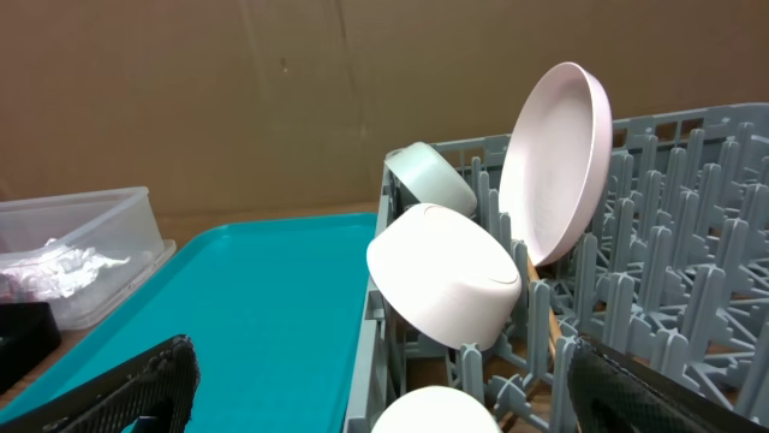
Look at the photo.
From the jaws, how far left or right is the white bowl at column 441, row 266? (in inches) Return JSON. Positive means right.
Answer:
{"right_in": 1.5}
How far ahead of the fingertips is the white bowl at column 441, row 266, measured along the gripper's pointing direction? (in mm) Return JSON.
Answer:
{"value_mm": 139}
